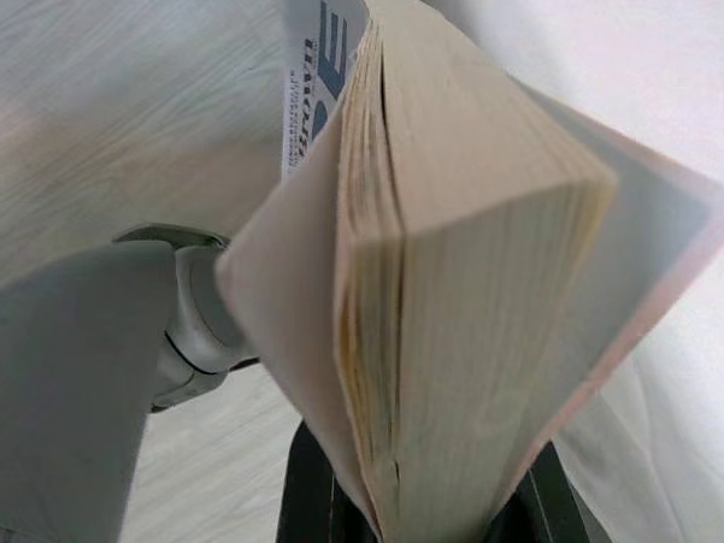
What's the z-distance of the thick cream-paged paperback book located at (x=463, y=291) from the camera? around 5.7 cm
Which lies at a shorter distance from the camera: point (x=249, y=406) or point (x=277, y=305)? point (x=277, y=305)
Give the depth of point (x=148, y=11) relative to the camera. around 56.1 cm
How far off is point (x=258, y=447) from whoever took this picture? around 71.5 cm
